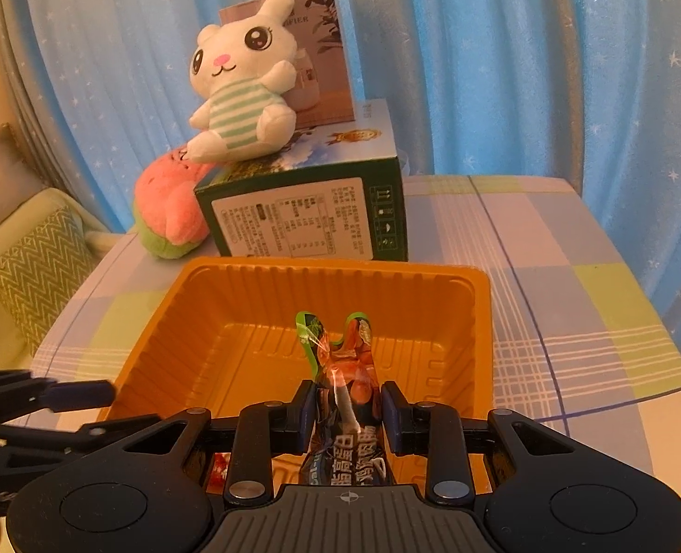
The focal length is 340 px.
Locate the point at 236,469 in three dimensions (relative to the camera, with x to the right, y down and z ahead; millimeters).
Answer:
(-21, 39, 61)

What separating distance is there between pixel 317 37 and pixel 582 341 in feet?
1.36

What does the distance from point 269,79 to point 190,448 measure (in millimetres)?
320

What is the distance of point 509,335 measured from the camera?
28.0 cm

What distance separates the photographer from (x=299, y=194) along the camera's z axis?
1.046 ft

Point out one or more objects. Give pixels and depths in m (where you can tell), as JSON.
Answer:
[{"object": "sofa cushion", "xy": [38, 273]}, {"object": "green-edged snack packet", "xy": [345, 356], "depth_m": 0.142}]

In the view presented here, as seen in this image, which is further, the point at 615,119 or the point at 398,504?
the point at 615,119

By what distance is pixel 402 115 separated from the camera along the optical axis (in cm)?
50.0

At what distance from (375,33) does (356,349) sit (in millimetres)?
476

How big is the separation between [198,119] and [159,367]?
24.7 cm

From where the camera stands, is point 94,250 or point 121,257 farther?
point 94,250

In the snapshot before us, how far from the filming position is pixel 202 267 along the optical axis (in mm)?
314

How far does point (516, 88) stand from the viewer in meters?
0.47

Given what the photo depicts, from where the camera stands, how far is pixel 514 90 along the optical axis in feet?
1.57

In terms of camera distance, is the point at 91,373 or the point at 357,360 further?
the point at 91,373

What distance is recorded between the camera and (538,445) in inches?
2.66

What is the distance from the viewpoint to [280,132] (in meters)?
0.30

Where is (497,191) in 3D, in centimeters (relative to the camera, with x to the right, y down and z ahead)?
(22.8, -12.8, 46.5)
